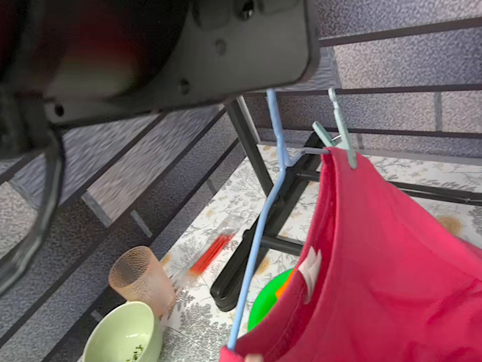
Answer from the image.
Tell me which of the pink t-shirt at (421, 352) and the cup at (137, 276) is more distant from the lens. the cup
